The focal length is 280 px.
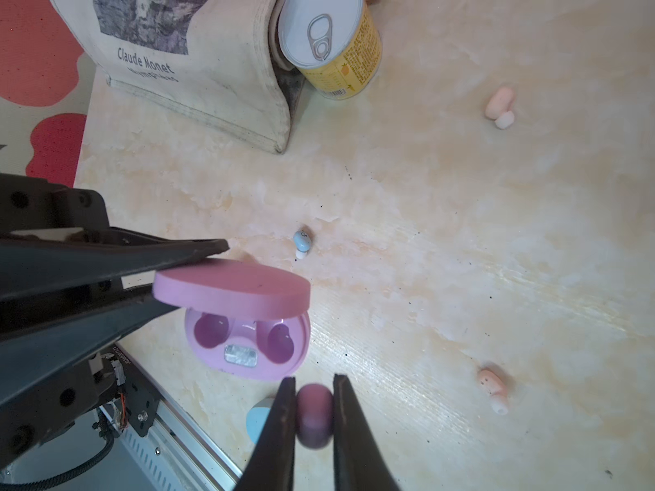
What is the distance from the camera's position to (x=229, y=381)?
33.6 centimetres

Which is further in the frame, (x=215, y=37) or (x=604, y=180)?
(x=215, y=37)

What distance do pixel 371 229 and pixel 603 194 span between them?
16.4cm

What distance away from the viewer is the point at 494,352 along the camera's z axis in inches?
9.00

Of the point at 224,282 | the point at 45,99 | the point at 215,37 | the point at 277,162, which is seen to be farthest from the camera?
the point at 45,99

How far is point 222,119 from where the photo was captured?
0.325 metres

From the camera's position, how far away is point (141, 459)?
15.96 inches

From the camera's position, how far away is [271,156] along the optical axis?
308 mm

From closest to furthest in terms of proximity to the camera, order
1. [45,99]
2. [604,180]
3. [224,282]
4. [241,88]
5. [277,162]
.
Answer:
1. [224,282]
2. [604,180]
3. [241,88]
4. [277,162]
5. [45,99]

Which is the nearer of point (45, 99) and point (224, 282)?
point (224, 282)

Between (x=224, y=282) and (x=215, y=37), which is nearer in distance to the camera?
(x=224, y=282)

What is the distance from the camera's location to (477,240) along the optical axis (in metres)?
0.231

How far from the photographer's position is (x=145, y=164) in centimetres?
39.7

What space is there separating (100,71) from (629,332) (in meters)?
0.729

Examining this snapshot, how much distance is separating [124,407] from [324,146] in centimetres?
45.6

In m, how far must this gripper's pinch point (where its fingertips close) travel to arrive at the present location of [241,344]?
0.034

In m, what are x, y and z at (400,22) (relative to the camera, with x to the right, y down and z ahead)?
(0.066, -0.191, 0.250)

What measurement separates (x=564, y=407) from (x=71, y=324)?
0.294 m

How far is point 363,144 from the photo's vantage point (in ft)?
0.871

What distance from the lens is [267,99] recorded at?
26.8cm

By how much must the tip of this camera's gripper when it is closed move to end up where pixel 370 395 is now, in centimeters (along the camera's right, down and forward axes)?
(4.5, 8.4, 17.1)

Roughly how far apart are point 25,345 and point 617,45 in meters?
0.346

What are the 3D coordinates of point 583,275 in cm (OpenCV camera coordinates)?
(18.1, 2.0, 20.7)

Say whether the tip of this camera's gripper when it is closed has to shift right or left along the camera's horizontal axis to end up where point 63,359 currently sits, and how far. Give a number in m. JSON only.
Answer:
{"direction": "left", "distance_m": 0.075}

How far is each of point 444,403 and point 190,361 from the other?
30.9 centimetres

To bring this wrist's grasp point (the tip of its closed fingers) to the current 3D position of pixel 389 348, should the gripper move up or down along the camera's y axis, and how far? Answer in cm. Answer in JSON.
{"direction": "down", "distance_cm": 4.0}

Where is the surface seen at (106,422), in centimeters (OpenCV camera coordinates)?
(-35.8, 26.6, 43.0)
